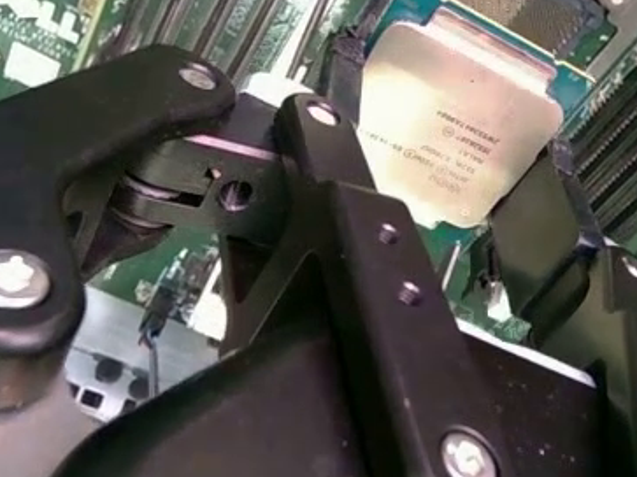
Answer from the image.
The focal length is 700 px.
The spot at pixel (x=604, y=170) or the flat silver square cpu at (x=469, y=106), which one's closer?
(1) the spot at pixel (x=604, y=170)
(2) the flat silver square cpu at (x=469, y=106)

2

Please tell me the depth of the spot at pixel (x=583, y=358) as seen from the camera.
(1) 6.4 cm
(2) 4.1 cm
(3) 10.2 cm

3

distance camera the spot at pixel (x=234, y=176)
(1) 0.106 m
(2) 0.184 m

1

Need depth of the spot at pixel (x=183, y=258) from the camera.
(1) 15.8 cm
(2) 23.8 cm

2

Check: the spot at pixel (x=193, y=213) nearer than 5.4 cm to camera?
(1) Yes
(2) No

2

